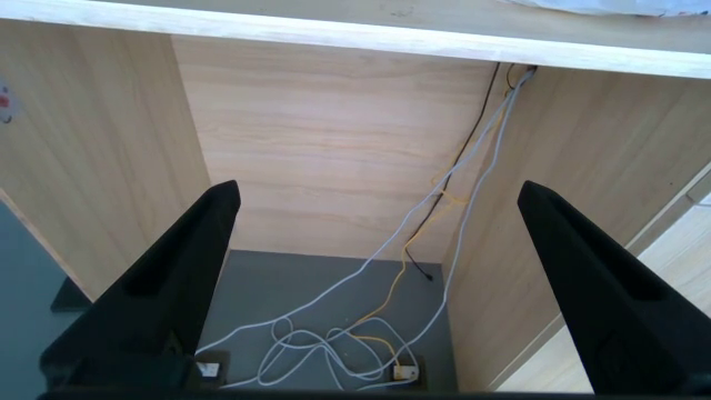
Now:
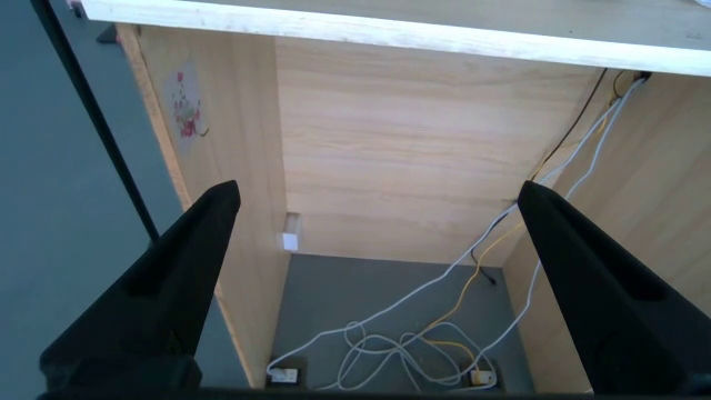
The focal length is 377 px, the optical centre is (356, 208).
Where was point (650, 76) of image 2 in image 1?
[536, 68]
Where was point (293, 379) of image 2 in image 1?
[214, 373]
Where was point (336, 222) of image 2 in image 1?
[267, 217]
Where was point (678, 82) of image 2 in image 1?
[554, 73]
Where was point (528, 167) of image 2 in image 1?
[444, 160]
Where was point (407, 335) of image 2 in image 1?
[334, 330]
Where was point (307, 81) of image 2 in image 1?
[209, 75]
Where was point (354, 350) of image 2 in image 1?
[279, 345]
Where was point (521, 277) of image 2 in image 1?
[452, 273]
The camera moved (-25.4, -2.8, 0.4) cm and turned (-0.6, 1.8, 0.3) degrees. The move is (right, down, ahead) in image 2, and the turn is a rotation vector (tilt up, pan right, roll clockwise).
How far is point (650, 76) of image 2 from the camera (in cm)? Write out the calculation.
Same point in image 1: (536, 68)
Lens distortion: small
Corrected for the turn = (536, 68) rotated by (0.6, -1.8, -0.3) degrees = (522, 65)
Disparity in x = 522 - 650 = -128 px
Pixels from centre = 522 - 356 = 166 px
Depth = (focal length * move right - pixels from centre * move ahead) / disparity = (377 * (-25.4) - 166 * 0.4) / (-128) = (-9575.8 - 66.4) / (-128) = -9642.2 / (-128) = 75.3 cm
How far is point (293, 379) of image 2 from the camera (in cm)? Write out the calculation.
Same point in image 1: (214, 373)
Lens distortion: small
Corrected for the turn = (214, 373) rotated by (0.6, -1.8, -0.3) degrees = (202, 371)
Disparity in x = 202 - 293 = -91 px
Pixels from centre = 202 - 356 = -154 px
Depth = (focal length * move right - pixels from centre * move ahead) / disparity = (377 * (-25.4) - (-154) * 0.4) / (-91) = (-9575.8 - (-61.6)) / (-91) = -9514.2 / (-91) = 104.6 cm
